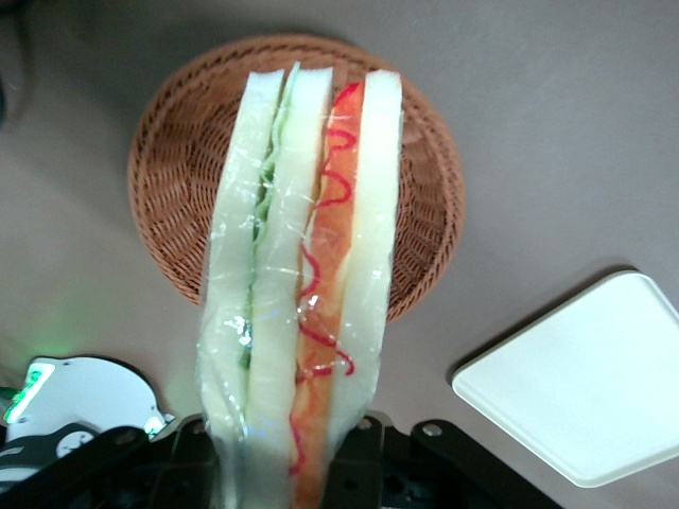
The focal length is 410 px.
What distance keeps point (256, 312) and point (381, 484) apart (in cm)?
5.0

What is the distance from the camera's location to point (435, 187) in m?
0.356

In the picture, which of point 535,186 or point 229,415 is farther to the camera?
point 535,186

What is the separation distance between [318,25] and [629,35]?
0.250 m

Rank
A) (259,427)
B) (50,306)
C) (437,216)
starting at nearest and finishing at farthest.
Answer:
1. (259,427)
2. (437,216)
3. (50,306)

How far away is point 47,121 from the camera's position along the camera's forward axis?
375mm

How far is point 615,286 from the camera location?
1.493 feet

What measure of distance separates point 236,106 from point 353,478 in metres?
0.332

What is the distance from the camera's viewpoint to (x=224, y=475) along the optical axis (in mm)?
103

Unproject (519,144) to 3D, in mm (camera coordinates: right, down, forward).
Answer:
(163, -107, 379)

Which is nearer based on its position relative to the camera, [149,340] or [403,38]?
[403,38]

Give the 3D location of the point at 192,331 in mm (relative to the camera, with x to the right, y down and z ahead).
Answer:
(-186, 89, 510)

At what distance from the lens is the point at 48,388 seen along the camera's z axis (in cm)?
48.8

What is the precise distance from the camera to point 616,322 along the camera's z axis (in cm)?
48.4

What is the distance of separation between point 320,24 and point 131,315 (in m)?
0.389

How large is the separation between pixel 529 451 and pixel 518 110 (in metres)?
0.519

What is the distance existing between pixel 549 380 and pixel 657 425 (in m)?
0.200

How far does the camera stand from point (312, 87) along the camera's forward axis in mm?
121

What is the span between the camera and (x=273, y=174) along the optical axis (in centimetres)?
11.8

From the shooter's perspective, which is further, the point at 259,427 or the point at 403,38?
the point at 403,38

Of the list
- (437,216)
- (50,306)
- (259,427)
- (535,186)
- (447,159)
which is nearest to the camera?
(259,427)

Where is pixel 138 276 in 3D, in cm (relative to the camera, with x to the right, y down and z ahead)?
(-23.2, 1.8, 46.7)

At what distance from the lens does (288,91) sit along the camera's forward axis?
120 mm
